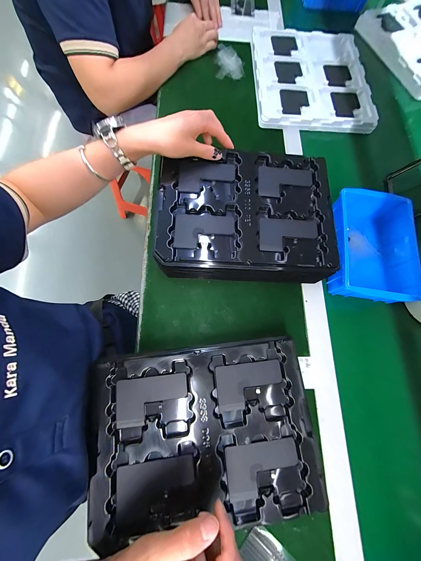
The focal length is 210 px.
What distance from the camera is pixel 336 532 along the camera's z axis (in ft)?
1.001

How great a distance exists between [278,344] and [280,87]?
0.609 m

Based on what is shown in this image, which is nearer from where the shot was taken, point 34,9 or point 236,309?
point 236,309

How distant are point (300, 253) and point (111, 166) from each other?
324 millimetres

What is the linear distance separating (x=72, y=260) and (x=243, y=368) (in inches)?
45.02

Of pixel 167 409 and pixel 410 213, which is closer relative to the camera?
pixel 167 409

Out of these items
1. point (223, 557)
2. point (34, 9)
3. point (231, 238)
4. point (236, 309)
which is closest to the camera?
point (223, 557)

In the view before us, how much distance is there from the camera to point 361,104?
52.0 centimetres

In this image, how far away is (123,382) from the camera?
0.295m

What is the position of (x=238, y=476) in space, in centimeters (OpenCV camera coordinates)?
(3.6, 25.2, 27.6)

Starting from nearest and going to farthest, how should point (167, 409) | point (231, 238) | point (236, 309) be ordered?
point (167, 409) < point (231, 238) < point (236, 309)

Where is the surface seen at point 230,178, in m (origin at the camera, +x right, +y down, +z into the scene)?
(0.035, -0.175, 0.369)

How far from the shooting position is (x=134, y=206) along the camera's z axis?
1.116m

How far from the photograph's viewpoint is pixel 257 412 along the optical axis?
0.959ft

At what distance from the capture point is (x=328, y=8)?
25.82 inches

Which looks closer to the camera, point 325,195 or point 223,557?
point 223,557

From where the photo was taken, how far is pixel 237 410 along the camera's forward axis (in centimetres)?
29.6

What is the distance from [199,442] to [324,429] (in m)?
0.206

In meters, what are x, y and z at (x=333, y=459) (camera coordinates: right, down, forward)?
(0.189, 0.276, 0.331)

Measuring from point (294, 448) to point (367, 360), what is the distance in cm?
32.2

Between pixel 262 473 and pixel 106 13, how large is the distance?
2.781 feet

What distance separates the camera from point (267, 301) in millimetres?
390

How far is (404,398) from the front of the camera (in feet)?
1.404
